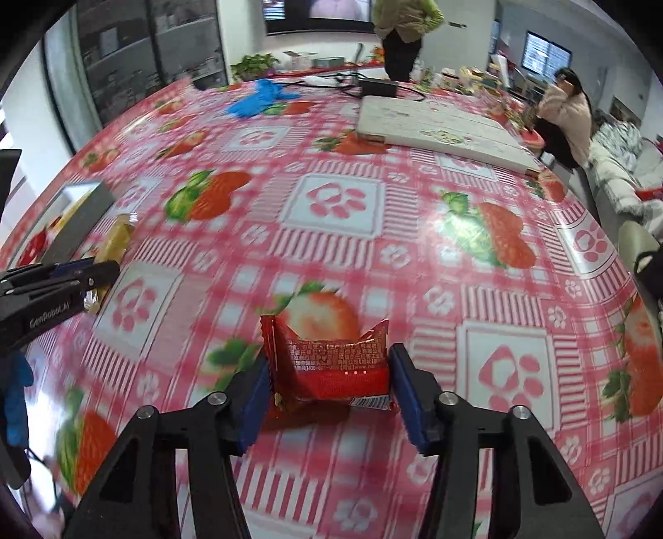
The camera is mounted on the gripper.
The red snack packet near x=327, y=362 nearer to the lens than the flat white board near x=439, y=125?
yes
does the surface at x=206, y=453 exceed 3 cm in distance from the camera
yes
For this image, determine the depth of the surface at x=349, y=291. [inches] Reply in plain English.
The z-distance from the camera to the surface at x=349, y=291 is 6 in.
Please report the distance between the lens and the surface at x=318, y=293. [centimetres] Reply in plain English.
The surface at x=318, y=293 is at a depth of 15 cm.
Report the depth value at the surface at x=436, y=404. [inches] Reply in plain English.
Relative to the camera, the surface at x=436, y=404 sits at a depth of 3 in.
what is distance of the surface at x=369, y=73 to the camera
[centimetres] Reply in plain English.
The z-distance from the camera to the surface at x=369, y=73 is 211 cm.
